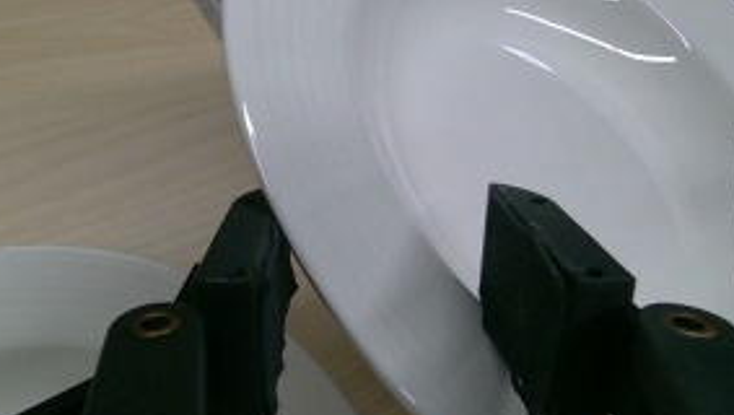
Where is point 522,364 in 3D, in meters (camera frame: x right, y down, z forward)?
(0.023, 0.023, 0.085)

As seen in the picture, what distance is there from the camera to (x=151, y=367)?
0.062 m

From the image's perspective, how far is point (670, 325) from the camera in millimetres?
70

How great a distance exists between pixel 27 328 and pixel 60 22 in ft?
0.583

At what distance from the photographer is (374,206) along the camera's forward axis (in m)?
0.099

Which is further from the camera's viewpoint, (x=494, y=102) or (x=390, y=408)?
(x=390, y=408)

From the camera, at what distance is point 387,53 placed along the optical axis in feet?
0.496

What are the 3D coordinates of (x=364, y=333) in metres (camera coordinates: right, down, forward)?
(-0.001, 0.020, 0.088)

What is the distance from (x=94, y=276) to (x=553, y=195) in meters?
0.145

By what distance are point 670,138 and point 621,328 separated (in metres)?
0.145

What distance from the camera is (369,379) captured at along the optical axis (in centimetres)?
24.5

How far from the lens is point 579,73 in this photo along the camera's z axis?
192 millimetres

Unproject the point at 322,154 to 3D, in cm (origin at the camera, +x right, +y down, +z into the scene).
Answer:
(-0.8, -0.9, 9.8)

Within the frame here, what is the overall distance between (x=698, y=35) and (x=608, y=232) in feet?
0.271

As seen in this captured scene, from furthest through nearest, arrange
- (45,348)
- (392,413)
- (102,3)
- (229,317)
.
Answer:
(102,3)
(392,413)
(45,348)
(229,317)

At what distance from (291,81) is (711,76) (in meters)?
0.163

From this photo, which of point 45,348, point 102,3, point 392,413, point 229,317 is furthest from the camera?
point 102,3

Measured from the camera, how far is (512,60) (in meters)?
0.183

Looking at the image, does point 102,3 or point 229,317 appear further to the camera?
point 102,3

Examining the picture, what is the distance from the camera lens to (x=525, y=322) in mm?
83

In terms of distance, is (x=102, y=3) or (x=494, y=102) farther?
(x=102, y=3)

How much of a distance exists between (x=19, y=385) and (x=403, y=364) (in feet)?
0.456

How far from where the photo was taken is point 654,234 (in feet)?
0.589
